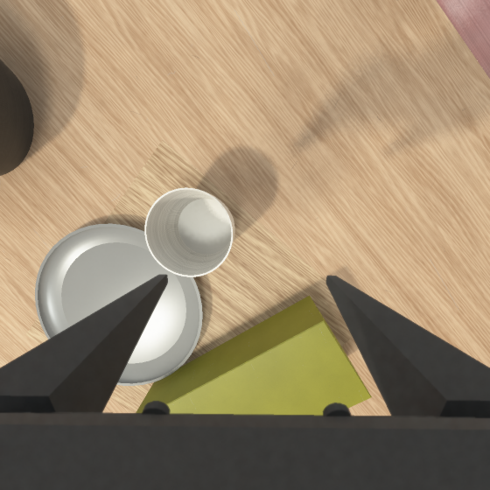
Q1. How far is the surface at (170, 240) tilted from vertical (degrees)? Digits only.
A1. 6

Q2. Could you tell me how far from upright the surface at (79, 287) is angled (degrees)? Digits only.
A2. 90

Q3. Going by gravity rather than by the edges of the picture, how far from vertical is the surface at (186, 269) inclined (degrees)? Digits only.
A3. 3

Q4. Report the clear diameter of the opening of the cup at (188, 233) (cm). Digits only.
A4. 7

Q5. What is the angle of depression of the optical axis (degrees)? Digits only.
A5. 80

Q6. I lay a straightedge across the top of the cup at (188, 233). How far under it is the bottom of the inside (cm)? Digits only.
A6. 6

